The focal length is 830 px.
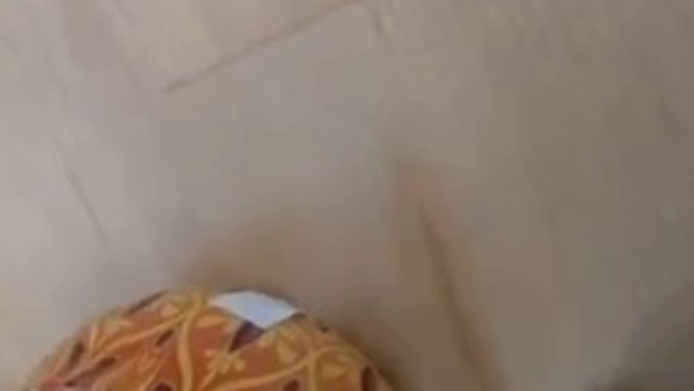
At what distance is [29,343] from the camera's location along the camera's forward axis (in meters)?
0.143

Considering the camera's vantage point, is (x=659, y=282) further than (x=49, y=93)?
No

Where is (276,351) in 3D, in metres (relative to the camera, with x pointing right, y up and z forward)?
(-0.009, -0.019, 0.101)

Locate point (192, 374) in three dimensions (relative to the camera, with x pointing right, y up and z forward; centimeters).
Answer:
(-1.8, -2.1, 9.5)

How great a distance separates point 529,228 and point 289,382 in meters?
0.034

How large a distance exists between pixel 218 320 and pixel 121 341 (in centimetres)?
1.2

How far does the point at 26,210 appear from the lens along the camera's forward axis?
0.436 ft

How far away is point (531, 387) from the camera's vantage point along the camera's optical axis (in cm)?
10.4

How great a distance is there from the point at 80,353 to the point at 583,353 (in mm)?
63

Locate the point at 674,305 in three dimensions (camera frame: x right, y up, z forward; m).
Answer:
(0.038, -0.013, 0.094)

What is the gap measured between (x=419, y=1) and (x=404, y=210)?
0.082ft

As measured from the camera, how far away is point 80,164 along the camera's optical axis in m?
0.125

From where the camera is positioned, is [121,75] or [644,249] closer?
[644,249]

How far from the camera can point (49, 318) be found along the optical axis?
0.455 ft

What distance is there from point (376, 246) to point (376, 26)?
0.027 meters

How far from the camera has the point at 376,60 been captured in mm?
100

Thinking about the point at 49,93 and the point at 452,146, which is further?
the point at 49,93

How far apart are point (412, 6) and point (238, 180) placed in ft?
0.110

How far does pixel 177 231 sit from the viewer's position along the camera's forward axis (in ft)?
0.395

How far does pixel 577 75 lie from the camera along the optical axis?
9.1 centimetres

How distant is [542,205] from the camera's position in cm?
9.7
